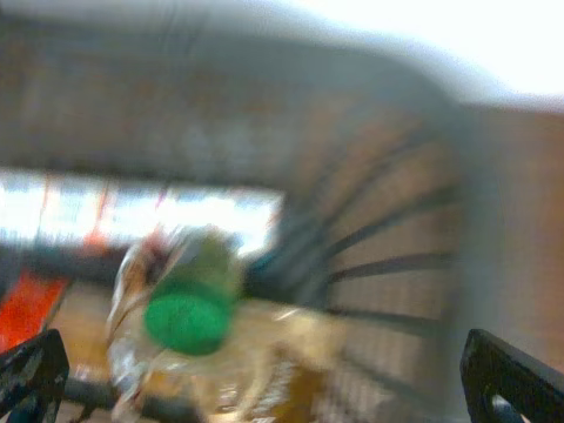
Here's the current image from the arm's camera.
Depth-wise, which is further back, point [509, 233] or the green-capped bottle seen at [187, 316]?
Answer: point [509, 233]
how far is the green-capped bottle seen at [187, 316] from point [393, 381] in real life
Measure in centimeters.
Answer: 25.2
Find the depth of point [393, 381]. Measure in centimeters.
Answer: 41.4
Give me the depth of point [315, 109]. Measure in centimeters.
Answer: 48.6
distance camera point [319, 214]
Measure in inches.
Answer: 17.9
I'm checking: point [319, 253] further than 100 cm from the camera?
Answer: no
